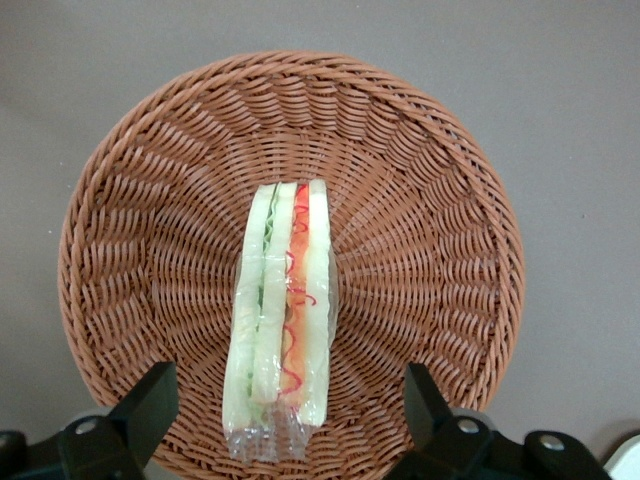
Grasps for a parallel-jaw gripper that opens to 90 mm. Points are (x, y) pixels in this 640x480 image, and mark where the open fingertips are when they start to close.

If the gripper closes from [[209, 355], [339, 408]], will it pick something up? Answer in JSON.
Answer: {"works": true}

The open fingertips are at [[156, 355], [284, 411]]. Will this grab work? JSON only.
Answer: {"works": false, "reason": "finger_hits_object"}

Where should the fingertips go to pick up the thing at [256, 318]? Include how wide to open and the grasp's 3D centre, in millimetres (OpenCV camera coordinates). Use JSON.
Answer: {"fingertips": [[198, 328], [368, 336]], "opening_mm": 89, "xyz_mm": [-21, 46, 202]}

